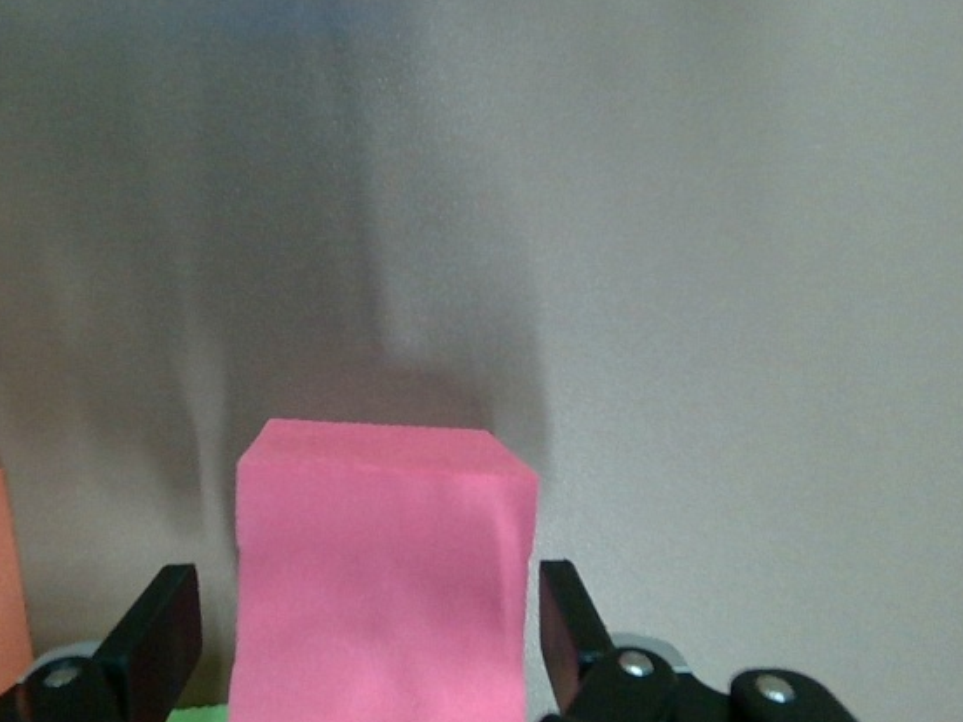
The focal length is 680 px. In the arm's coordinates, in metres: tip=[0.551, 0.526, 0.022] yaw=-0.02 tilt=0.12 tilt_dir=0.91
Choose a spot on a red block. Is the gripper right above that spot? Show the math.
Red block: at (381, 583)
Where the gripper would land: (369, 577)
Offset right in the picture: about 0.002 m
Offset up in the picture: about 0.013 m
Picture right, in the arm's axes = (cos(yaw), sin(yaw)) = (cos(-0.02), sin(-0.02)) = (1.000, -0.020)
Picture up, in the arm's axes = (-sin(yaw), cos(yaw)) = (0.020, 1.000)
Move = offset right * picture right + offset up * picture up = 0.002 * (1.000, -0.020) + 0.013 * (0.020, 1.000) = (0.002, 0.013) m
New position = tip + move = (0.551, 0.526) + (0.002, 0.013) = (0.553, 0.539) m
Distance to move = sqrt(0.002^2 + 0.013^2) = 0.013 m
Lined up (within 0.02 m)? 0.013 < 0.02, so yes
